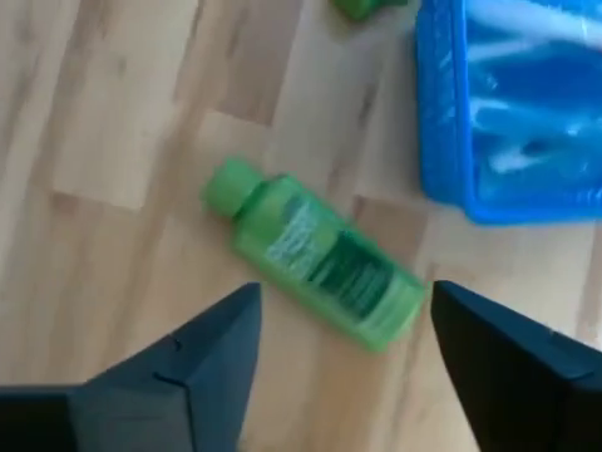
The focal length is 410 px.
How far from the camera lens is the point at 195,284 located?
170 mm

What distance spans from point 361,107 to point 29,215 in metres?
0.144

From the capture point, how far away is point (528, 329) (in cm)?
7.4

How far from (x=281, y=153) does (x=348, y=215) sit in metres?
0.040

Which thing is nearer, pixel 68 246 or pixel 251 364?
pixel 251 364

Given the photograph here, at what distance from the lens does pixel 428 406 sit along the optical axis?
0.615 feet

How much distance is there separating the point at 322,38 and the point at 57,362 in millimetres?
174

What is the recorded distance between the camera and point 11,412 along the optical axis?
3.4 cm

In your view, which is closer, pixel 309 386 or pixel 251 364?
pixel 251 364

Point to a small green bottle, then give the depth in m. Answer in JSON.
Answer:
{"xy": [316, 266], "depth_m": 0.162}

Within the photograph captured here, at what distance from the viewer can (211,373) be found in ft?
0.218

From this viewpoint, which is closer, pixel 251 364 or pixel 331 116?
pixel 251 364

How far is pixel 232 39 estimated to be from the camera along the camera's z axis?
0.175m

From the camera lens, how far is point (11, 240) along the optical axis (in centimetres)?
15.8

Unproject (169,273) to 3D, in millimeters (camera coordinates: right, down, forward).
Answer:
(-53, 19, 168)

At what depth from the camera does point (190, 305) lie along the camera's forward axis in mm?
169

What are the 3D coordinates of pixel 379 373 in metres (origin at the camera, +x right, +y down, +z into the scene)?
(0.036, 0.067, 0.183)

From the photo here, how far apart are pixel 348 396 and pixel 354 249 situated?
0.223ft
